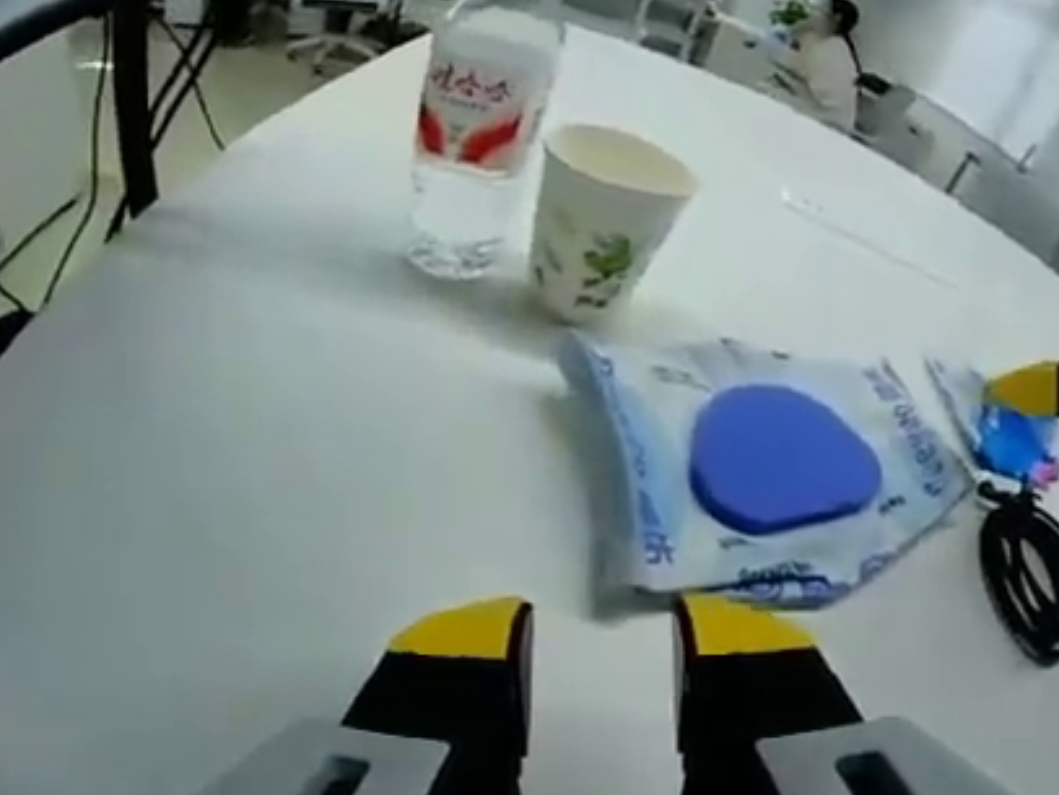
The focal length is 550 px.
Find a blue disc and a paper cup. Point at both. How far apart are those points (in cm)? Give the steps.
Blue disc: at (777, 466), depth ≈ 23.2 cm
Paper cup: at (616, 193), depth ≈ 21.5 cm
Gap in the image plane ≈ 13.5 cm
Depth gap = 23.2 - 21.5 = 1.7 cm
Straight-line distance = √(gap in the image plane² + depth gap²) = √(13.5² + 1.7²) = 13.6 cm
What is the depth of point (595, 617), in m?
0.170
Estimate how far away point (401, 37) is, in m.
2.900
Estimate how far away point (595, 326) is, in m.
0.276
